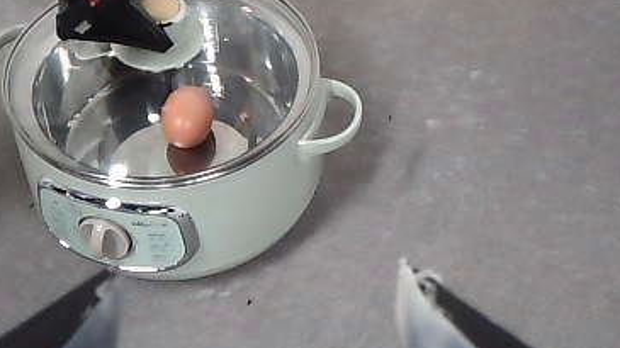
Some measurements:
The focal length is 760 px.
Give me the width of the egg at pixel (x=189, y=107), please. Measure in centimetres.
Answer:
About 4.2 cm
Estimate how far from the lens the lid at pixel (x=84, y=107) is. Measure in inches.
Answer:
About 25.6 in
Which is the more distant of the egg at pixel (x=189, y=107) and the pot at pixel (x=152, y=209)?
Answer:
The egg
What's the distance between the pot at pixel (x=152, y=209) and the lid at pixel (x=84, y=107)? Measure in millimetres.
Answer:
About 171 mm
